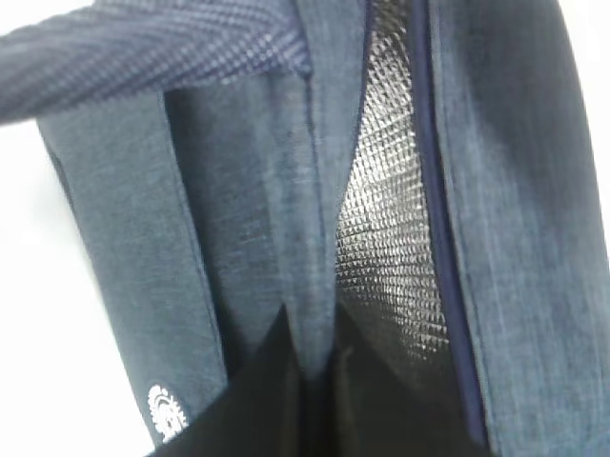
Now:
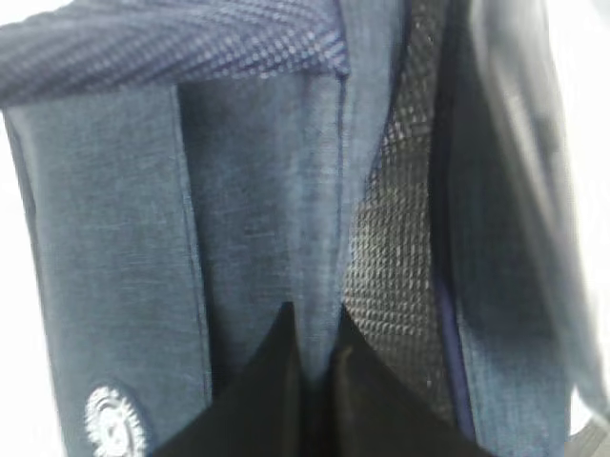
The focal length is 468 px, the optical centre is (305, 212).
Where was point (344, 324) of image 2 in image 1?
on the gripper
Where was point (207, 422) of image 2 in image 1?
on the gripper
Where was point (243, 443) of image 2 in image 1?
on the gripper
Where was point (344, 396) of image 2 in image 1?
on the gripper
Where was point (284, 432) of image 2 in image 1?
on the gripper
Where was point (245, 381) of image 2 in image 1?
on the gripper
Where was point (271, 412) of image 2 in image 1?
on the gripper
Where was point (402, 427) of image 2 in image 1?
on the gripper
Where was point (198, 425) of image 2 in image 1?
on the gripper
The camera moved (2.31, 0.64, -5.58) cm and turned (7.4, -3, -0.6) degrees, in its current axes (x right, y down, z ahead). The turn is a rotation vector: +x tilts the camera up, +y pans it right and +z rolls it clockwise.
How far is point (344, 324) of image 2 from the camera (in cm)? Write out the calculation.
In image 1: it moves with the camera, so can't triangulate
Depth ≈ 10.4 cm
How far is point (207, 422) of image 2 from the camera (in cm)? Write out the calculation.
In image 1: it moves with the camera, so can't triangulate
Depth ≈ 7.0 cm
